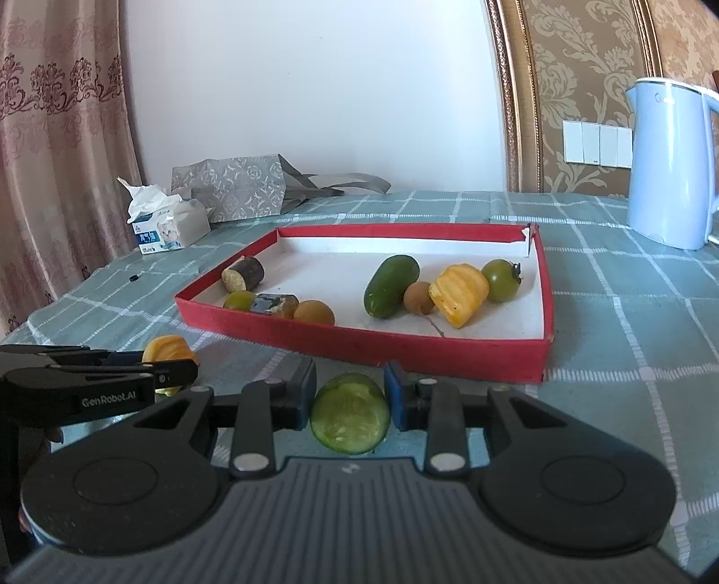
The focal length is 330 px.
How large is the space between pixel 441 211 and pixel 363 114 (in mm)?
415

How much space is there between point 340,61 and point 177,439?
0.880 meters

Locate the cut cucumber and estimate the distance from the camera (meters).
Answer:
(349,413), 0.108 meters

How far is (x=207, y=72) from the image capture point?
83.0cm

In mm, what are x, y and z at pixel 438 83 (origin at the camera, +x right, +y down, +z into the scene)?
(211, -468, 663)

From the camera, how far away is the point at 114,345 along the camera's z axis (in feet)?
0.949

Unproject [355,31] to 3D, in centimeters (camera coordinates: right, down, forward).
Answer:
(1.6, -62.7, 65.8)

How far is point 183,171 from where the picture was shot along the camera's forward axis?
25.22 inches

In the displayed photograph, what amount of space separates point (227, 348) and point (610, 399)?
28.7 centimetres

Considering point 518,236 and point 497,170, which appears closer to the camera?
point 518,236

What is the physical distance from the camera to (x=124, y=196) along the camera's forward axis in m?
1.032

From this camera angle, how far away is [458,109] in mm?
676

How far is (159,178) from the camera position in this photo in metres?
1.088

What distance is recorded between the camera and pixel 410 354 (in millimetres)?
198

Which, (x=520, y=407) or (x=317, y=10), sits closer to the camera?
(x=520, y=407)

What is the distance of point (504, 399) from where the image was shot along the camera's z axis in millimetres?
78

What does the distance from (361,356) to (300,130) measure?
78.3 centimetres

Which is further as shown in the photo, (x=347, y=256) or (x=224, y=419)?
(x=347, y=256)
